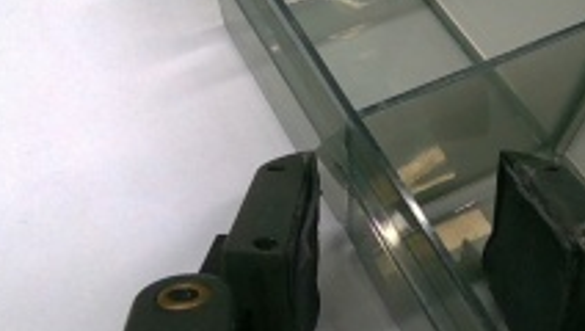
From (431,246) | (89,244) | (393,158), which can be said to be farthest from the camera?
(89,244)

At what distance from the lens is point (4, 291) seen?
0.369 feet

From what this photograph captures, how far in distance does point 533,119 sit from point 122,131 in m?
0.082

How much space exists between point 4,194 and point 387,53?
3.30 inches

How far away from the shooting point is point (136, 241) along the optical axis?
116 mm

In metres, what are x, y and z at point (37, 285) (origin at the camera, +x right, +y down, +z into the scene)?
(-0.045, 0.022, 0.113)

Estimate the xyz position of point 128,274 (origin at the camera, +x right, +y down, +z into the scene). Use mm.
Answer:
(-29, 20, 113)

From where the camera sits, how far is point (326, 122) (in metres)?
0.085

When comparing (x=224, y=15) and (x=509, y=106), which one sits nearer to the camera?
(x=509, y=106)

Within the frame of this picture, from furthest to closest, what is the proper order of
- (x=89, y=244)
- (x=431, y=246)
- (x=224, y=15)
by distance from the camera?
1. (x=224, y=15)
2. (x=89, y=244)
3. (x=431, y=246)

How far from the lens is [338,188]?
0.364ft

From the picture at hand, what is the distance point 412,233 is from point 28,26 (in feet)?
0.375

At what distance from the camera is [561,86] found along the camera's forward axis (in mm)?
94

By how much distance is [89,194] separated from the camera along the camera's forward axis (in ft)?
0.401

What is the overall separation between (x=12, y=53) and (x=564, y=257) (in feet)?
0.414

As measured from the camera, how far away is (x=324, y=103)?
0.082m

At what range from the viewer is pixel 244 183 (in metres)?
0.121

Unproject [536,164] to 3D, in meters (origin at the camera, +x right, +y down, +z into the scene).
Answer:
(0.035, 0.000, 0.082)

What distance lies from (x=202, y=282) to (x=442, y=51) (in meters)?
0.091

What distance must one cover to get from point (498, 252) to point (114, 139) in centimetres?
8.1

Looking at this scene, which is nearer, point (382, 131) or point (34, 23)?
point (382, 131)

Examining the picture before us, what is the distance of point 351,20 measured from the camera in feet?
0.465

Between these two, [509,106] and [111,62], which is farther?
[111,62]
